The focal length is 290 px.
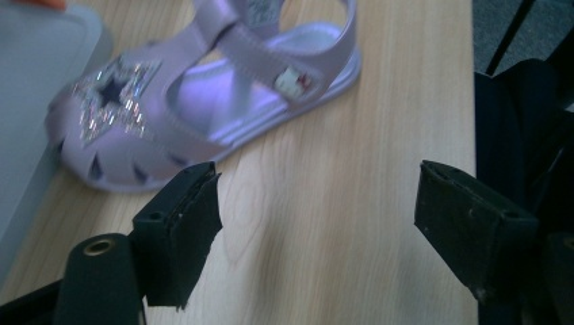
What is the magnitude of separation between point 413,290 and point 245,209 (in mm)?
101

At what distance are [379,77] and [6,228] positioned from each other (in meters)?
0.237

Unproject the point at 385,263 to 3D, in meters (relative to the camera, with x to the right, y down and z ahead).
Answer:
(0.053, 0.055, 0.160)

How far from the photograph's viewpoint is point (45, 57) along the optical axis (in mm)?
187

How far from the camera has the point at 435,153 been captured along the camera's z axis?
7.08 inches

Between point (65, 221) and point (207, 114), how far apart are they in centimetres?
9.9

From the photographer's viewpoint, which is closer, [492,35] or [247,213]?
[247,213]

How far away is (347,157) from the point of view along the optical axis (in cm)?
17.8

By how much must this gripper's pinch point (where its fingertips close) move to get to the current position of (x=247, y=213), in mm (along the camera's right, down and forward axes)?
(-32, 21, 53)

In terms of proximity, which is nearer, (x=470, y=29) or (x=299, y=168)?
(x=299, y=168)

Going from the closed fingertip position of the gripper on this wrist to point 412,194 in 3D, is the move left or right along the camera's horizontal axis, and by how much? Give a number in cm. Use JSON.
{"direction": "right", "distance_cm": 6.4}

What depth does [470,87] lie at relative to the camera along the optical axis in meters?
0.195

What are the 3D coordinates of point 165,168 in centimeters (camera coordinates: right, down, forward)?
(-6.8, 0.3, 16.4)

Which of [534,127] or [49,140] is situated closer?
[49,140]

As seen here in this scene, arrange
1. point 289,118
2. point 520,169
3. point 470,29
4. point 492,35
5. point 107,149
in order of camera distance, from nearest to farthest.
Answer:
point 107,149, point 289,118, point 470,29, point 520,169, point 492,35

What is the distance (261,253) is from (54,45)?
18.9 centimetres

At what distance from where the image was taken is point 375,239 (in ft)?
0.537

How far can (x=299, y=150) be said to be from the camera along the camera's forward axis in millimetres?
179

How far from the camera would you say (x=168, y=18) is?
8.09 inches

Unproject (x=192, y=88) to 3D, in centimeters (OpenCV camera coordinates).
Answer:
(-6.0, -4.7, 18.6)

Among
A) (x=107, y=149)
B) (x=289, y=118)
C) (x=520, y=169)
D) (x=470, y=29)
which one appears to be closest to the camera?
(x=107, y=149)

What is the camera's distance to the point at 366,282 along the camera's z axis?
15.7 centimetres

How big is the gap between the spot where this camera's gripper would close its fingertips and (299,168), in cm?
6.2

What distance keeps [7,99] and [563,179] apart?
393 mm

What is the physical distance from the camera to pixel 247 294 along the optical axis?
0.154 meters

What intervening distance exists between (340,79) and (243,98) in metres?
0.063

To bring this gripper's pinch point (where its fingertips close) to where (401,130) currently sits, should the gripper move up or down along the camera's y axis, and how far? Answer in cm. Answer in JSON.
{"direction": "up", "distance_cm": 2.8}
